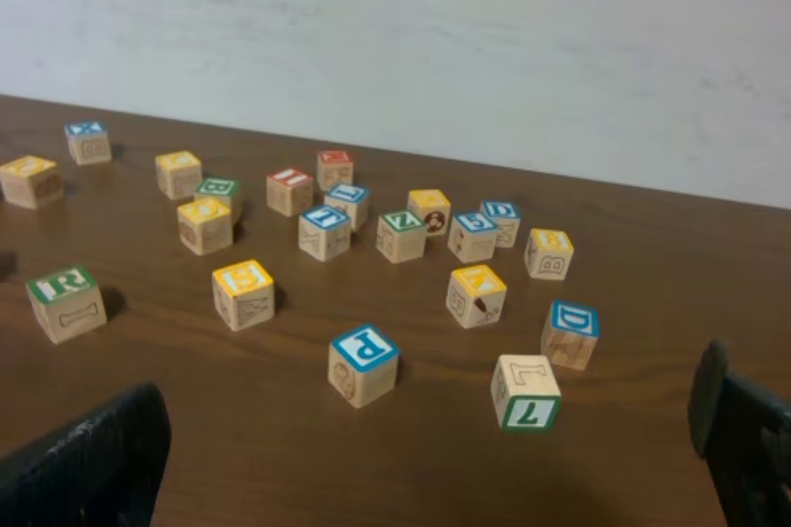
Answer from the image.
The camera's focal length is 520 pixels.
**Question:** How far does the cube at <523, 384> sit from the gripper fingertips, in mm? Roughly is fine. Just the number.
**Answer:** 209

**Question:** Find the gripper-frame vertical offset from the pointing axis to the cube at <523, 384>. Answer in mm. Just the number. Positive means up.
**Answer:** -125

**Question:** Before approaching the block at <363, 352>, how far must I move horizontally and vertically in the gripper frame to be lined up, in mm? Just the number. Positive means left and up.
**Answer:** (+36, -112)

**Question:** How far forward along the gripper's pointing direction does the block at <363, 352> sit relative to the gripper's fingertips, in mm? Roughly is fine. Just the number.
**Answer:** 169

